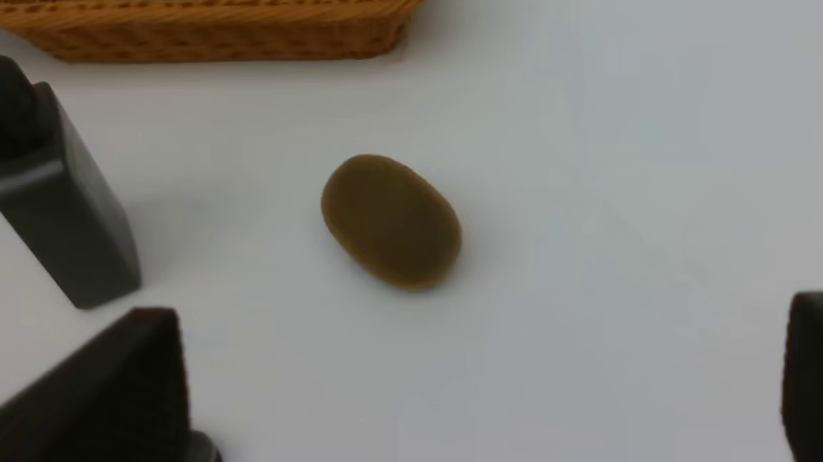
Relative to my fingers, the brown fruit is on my left.
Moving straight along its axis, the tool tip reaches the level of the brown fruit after 27.6 centimetres.
